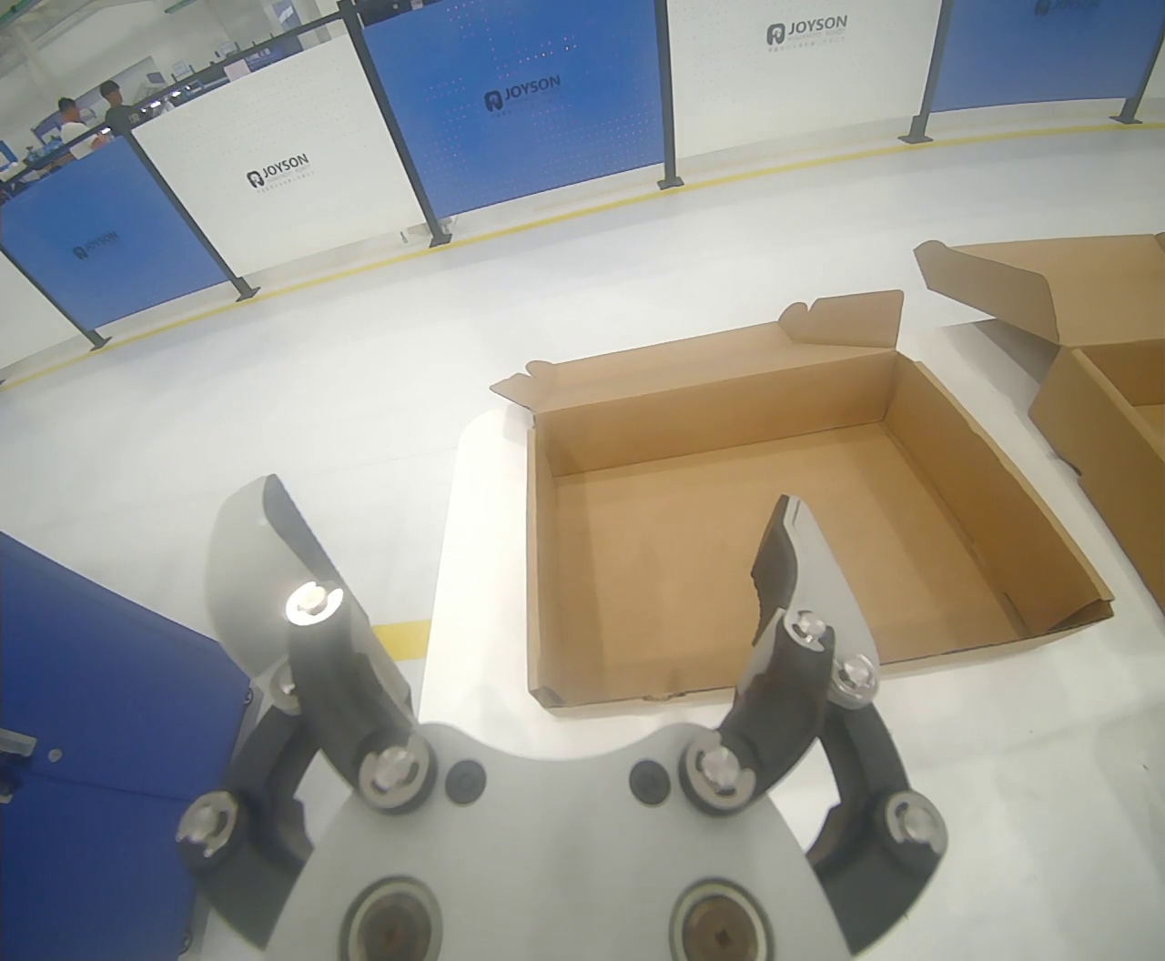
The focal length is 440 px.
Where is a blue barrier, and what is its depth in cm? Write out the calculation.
Pixel: (511, 98)
Edge pixels: (397, 120), (658, 55)
Size in the image = √((658 − 397)² + (120 − 55)²) = 269 px
Actual size ≈ 144.9 cm
Depth = focal length × actual size / size in the image = 440 × 144.9 / 269 = 237.0 cm
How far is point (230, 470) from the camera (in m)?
1.787
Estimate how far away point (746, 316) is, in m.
1.715
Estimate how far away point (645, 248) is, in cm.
220.4
